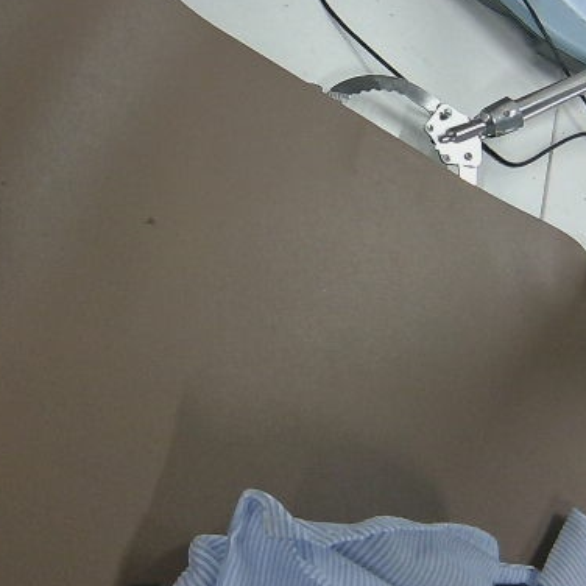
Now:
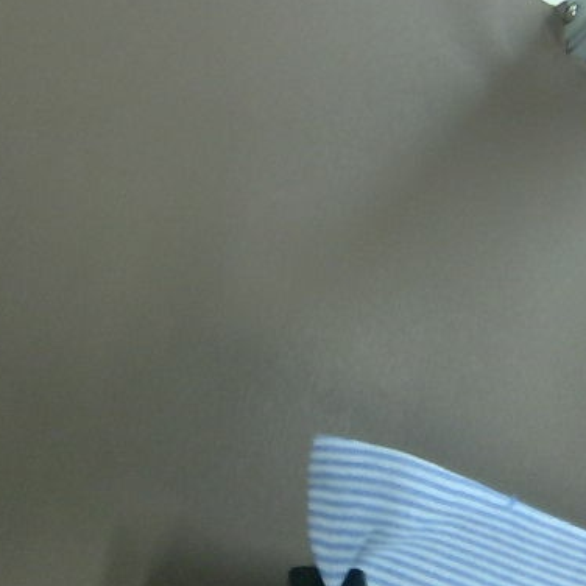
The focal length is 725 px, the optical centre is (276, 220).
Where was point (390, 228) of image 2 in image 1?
[462, 469]
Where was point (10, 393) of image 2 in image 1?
out of view
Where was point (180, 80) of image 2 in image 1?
[317, 345]
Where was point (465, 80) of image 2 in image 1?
[523, 331]
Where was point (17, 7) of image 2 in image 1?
[208, 288]
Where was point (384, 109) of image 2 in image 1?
[462, 362]
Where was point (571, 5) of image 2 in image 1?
out of view
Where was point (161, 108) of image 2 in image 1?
[304, 371]
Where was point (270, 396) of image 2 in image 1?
out of view
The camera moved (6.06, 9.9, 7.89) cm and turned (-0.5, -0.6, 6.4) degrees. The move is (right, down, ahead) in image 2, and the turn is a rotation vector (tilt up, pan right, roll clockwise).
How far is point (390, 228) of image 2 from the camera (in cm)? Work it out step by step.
Same point in image 1: (462, 469)
Lens distortion: small
Without the rotation = (462, 469) rotated by (0.5, 0.6, -6.4) degrees = (496, 440)
Disparity in y = 440 - 228 = 212 px
Pixels from centre = 440 - 220 = 220 px
Depth = (focal length * move down - pixels from centre * move ahead) / disparity = (725 * 9.9 - 220 * 7.89) / 212 = (7177.5 - 1735.8) / 212 = 5441.7 / 212 = 25.7 cm
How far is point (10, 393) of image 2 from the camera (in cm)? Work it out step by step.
Same point in image 1: out of view, so can't triangulate
Depth ~ 18.6 cm
